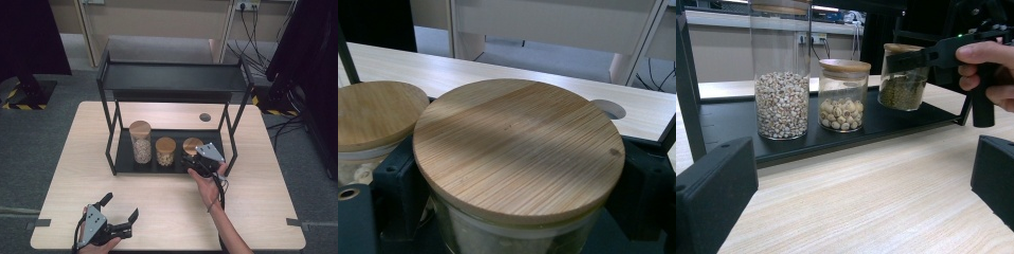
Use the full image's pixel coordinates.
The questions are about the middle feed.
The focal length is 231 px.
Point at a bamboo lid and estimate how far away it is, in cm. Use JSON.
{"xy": [518, 144], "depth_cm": 7.9}
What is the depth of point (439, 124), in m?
0.087
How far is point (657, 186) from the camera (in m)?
0.070
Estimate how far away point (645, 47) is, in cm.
143.3
